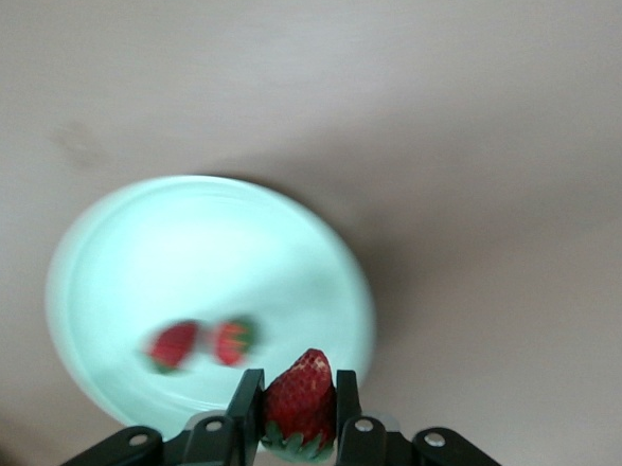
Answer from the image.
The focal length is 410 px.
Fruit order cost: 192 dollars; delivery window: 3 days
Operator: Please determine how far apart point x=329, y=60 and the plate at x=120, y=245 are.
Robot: Roughly 172 millimetres
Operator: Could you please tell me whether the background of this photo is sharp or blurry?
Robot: It is blurry.
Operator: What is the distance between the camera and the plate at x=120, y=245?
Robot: Roughly 265 millimetres
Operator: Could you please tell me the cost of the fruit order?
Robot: 192 dollars
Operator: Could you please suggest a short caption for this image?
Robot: Gripper lifting a ripe strawberry
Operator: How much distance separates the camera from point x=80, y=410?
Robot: Roughly 314 millimetres
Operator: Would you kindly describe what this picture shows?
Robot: A black gripper holds a strawberry in the foreground, with a pale turquoise plate holding two more strawberries on a light surface behind it.
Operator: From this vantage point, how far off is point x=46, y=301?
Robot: Roughly 289 millimetres
